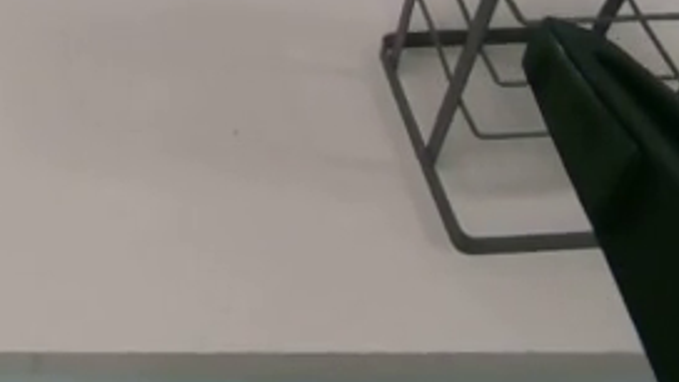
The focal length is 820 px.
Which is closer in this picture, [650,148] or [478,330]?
[650,148]

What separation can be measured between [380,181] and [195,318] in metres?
0.12

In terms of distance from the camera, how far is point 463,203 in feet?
1.33

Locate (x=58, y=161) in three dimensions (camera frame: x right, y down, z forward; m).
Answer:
(-0.137, -0.014, 0.386)

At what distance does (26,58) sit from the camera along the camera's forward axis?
0.43 meters

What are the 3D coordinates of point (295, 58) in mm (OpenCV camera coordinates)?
(-25, -75, 462)

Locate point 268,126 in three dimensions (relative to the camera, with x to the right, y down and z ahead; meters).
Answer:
(-0.037, -0.033, 0.423)

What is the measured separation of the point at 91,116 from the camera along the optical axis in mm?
408

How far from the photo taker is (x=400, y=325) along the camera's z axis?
1.168 feet

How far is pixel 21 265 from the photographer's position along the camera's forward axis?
1.122 feet

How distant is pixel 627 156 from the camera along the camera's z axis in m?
0.11

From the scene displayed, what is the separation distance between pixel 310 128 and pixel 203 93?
6.1 centimetres

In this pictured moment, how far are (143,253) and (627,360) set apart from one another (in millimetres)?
203

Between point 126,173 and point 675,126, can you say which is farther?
point 126,173

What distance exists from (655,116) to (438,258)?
0.886ft

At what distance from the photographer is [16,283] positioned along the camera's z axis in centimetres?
33.6

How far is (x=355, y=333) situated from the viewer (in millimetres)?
350

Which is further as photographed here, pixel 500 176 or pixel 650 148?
pixel 500 176

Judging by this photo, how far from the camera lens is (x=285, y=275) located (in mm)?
363

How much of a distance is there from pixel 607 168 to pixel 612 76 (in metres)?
0.01

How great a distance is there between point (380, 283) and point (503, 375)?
5.9 cm
